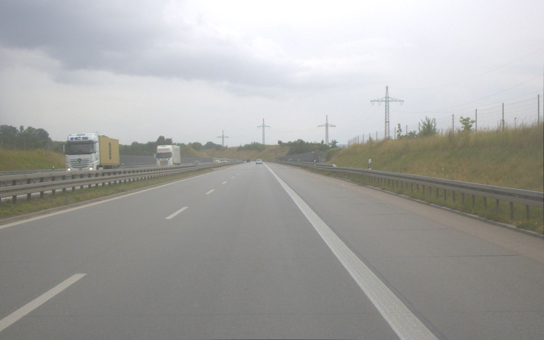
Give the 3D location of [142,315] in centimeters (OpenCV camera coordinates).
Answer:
(-124, 144, 943)

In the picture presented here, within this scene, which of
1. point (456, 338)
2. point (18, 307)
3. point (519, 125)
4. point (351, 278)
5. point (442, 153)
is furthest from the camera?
point (442, 153)

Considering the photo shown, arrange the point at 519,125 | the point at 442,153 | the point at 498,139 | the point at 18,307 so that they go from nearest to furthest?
the point at 18,307, the point at 519,125, the point at 498,139, the point at 442,153

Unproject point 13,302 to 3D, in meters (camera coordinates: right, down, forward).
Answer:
(-2.75, 1.45, 10.39)

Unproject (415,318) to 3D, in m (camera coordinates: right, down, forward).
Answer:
(1.39, 1.45, 9.32)

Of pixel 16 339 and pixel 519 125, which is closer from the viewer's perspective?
pixel 16 339

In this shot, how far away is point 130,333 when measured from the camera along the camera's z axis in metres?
8.54

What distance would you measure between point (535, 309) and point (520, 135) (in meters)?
27.7

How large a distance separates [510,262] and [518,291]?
3016 millimetres

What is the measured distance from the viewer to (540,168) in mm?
28733

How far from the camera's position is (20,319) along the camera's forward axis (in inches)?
364

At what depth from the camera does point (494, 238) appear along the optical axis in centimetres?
1813

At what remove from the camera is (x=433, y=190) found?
36487mm

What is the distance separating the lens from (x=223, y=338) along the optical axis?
27.1 feet

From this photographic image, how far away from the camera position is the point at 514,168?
3131cm

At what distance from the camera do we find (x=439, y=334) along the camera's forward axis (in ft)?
26.6

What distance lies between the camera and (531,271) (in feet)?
42.8

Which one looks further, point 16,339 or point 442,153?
point 442,153

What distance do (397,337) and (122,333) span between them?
7.92 ft

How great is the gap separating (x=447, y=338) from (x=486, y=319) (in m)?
1.19

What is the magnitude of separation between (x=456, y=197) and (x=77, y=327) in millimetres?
24577

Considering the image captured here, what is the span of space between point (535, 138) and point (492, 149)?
19.4ft

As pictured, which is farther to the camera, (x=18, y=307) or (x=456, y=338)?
(x=18, y=307)
